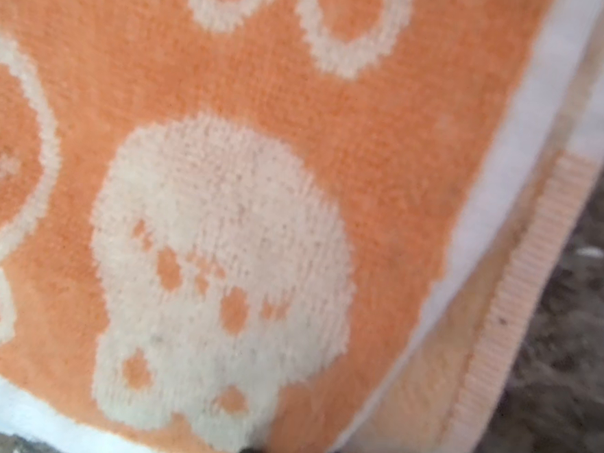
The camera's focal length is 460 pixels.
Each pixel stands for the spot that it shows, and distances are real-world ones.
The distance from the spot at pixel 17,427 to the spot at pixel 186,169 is 0.09 meters.
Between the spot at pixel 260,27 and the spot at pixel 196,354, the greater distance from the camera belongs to the spot at pixel 196,354.
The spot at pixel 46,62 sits 0.08 meters from the camera.
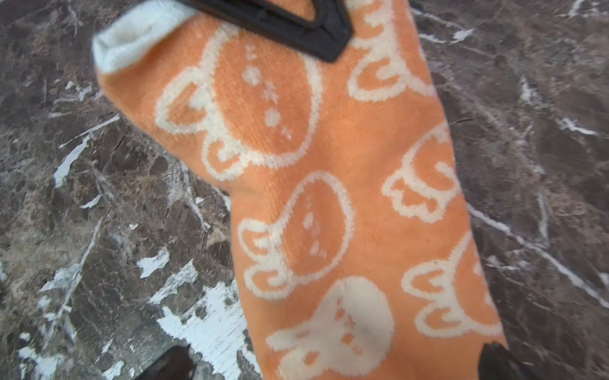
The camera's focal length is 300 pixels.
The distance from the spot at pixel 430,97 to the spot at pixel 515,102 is 0.18 meters.
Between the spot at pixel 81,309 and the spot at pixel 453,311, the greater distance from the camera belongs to the spot at pixel 81,309.
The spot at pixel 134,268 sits 0.23 meters from the camera.
